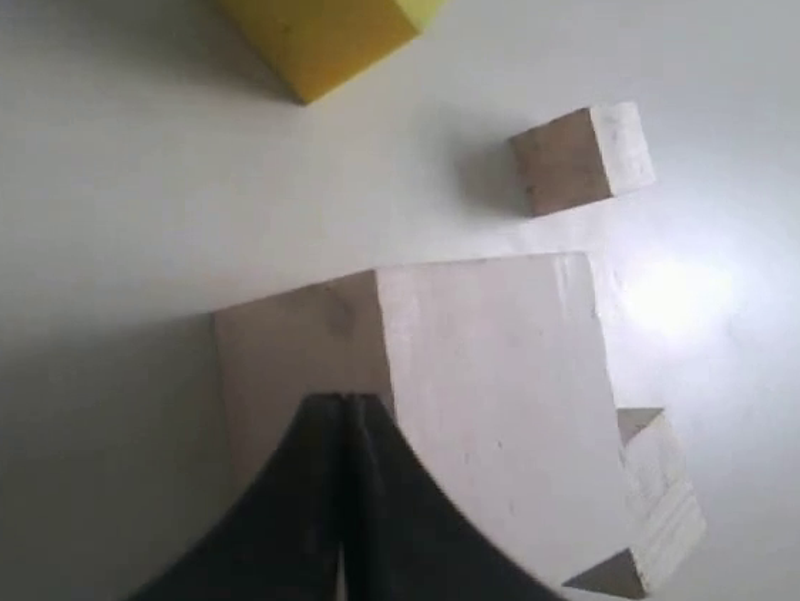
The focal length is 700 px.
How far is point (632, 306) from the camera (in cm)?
34.9
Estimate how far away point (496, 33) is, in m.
0.320
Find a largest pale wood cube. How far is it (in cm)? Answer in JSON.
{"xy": [481, 353], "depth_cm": 16.5}
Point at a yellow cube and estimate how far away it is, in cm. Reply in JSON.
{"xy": [323, 12], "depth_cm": 20.9}
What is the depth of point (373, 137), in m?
0.263
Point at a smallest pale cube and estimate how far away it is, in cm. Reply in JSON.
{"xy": [582, 158], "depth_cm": 29.3}
